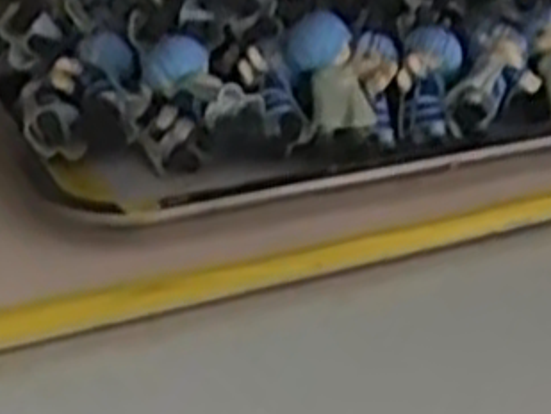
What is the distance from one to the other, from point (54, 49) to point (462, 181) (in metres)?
0.193

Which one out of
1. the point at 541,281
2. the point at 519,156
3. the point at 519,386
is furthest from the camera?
the point at 519,156

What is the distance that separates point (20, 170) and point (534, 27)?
0.250 metres

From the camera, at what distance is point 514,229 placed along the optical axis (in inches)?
21.41

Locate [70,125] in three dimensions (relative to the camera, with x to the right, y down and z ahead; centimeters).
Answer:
(-9.0, -3.6, 56.1)

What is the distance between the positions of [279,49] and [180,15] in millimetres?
53

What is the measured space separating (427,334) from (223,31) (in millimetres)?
199

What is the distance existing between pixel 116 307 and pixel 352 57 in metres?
0.168

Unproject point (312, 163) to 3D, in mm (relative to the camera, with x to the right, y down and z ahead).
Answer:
(16, -19, 556)

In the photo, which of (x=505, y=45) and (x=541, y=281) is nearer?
(x=541, y=281)

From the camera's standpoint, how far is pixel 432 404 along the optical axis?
44.2 centimetres

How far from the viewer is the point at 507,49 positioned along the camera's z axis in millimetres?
578

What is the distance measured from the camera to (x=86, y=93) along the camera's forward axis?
0.564 meters

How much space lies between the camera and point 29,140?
21.97 inches

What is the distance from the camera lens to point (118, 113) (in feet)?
1.836

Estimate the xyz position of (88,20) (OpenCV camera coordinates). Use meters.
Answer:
(-0.086, -0.085, 0.585)

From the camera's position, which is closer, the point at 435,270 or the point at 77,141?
the point at 435,270

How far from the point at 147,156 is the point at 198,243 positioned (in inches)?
2.71

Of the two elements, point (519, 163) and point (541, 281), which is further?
point (519, 163)

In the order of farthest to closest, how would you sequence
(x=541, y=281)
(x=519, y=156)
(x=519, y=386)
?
(x=519, y=156) → (x=541, y=281) → (x=519, y=386)

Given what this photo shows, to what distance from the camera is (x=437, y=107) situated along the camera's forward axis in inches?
22.65

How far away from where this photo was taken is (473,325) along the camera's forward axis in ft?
1.565

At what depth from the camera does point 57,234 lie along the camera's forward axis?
1.657ft
